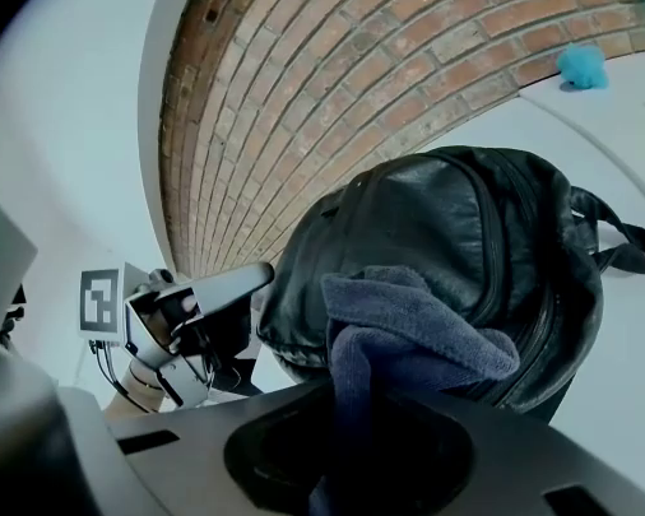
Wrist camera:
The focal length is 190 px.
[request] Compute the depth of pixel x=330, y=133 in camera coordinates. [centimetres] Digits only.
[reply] 48.0
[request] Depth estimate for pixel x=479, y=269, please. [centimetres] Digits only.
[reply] 10.7
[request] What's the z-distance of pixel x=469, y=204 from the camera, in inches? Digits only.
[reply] 5.3
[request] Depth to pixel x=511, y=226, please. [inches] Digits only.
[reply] 4.7
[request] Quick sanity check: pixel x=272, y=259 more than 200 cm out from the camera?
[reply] nope
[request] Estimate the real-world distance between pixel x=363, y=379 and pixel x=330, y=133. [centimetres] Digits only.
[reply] 56.1
